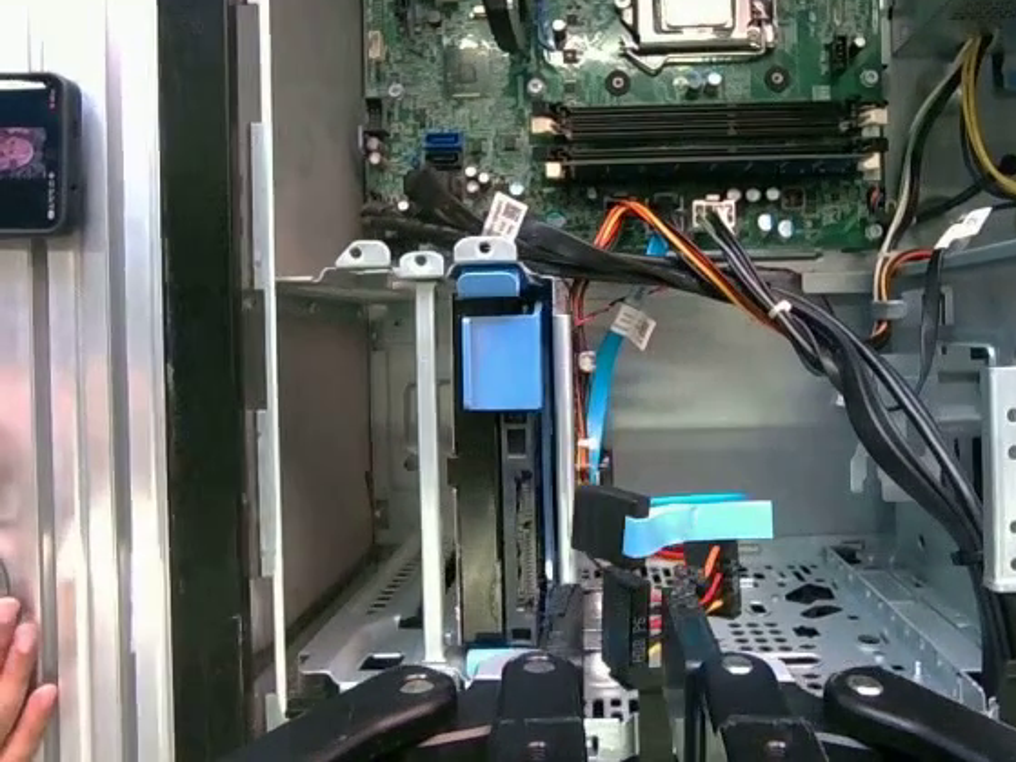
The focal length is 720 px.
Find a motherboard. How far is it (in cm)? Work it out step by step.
Pixel: (584, 48)
Edges: (368, 71), (882, 71)
Size in pixels = 882 − 368 = 514 px
Actual size ≈ 24.3 cm
Depth = focal length × actual size ÷ size in pixels = 720 × 24.3 ÷ 514 = 34.0 cm
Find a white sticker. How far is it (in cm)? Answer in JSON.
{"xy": [631, 324], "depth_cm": 30.6}
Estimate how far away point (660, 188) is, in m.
0.331
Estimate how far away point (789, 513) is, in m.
0.356
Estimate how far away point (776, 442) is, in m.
0.356
